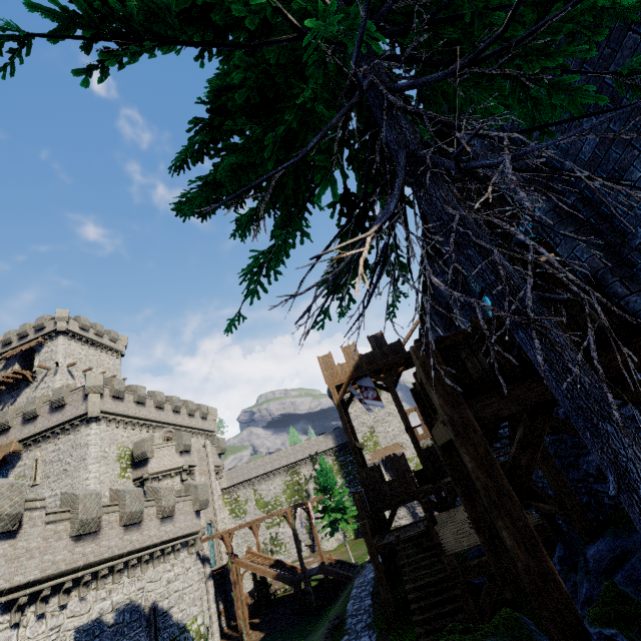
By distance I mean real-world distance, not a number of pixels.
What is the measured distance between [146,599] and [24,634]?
6.79m

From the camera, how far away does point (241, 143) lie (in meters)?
3.57

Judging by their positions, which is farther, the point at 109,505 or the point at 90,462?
the point at 90,462

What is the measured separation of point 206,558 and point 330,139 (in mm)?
36854

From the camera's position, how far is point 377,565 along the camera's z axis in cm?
1400

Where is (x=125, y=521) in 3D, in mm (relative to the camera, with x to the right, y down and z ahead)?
(-10998, 11337, 18094)

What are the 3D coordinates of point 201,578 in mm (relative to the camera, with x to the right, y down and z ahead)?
(-10577, 22984, 28562)

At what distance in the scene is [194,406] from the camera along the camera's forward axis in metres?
42.8

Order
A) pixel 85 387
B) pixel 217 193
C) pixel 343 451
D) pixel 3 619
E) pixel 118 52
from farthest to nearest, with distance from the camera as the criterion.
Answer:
1. pixel 343 451
2. pixel 85 387
3. pixel 3 619
4. pixel 217 193
5. pixel 118 52

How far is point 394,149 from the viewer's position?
2.89m

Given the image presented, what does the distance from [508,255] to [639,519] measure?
6.35m

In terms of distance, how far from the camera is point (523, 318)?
1746mm

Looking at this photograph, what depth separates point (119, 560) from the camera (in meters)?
17.3

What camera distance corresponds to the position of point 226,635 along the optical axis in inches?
1082

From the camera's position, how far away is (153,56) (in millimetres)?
1925

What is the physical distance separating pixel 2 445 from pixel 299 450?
129 ft

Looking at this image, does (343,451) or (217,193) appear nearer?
(217,193)

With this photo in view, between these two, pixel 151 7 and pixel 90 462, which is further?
pixel 90 462

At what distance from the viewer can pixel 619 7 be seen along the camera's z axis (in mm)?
3135

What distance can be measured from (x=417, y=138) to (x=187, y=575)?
2869cm

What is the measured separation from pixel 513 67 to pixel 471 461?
13.6ft

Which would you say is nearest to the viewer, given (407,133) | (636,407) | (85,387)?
(407,133)

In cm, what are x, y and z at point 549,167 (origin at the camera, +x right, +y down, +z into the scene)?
(208, -139, 291)
